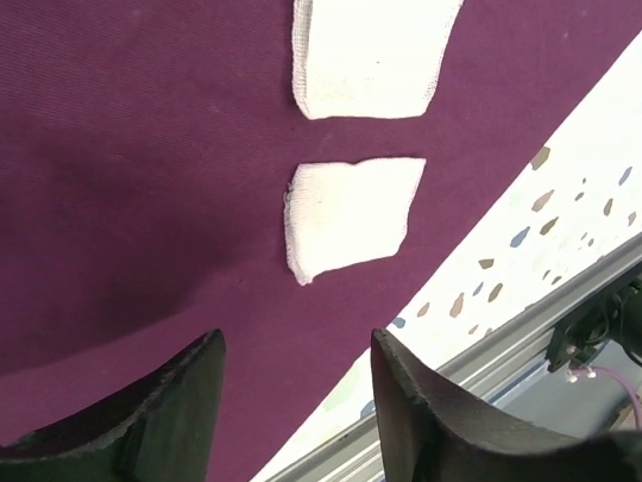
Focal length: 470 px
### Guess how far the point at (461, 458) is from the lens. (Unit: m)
0.06 meters

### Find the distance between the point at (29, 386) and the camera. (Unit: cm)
15 centimeters

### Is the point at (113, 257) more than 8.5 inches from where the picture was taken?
No

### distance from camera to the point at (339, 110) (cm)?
16 centimeters

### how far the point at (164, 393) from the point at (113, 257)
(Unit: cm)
7 centimeters

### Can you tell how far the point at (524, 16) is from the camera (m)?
0.20 meters

